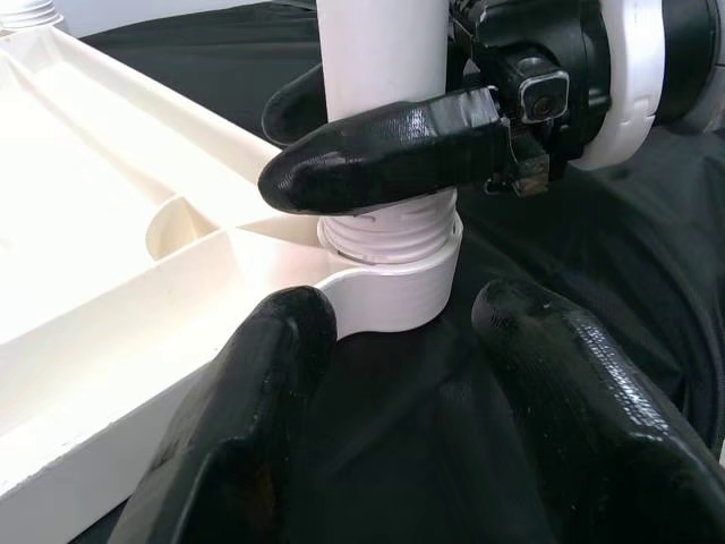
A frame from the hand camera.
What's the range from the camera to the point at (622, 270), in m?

Approximately 0.182m.

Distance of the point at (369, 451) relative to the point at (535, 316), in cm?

It comes to 7.6cm.

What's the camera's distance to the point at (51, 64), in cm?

34.6cm, roughly.

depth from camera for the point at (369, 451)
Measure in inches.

About 5.2in from the camera.

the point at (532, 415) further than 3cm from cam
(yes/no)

Yes.

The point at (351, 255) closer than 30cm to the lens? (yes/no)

Yes.

